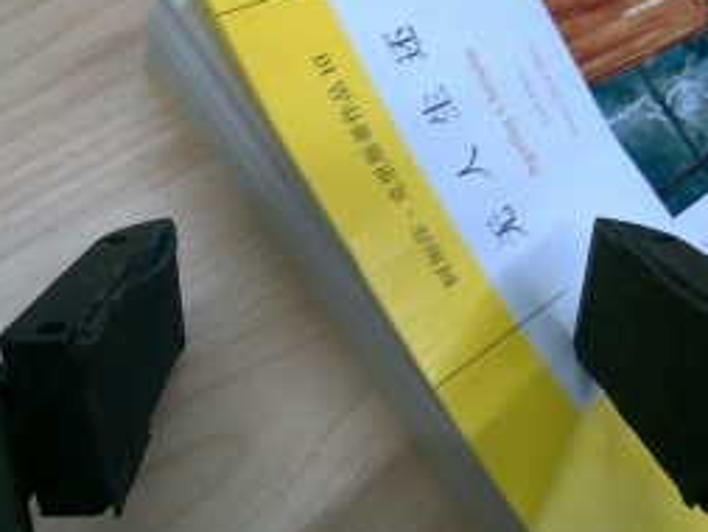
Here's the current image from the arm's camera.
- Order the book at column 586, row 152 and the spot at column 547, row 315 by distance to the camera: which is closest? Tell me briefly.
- The spot at column 547, row 315, I think.
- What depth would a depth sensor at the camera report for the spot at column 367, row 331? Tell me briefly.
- Approximately 10.6 cm.
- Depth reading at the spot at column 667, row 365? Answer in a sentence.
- The depth is 7.7 cm.
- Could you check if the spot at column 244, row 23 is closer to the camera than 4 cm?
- no
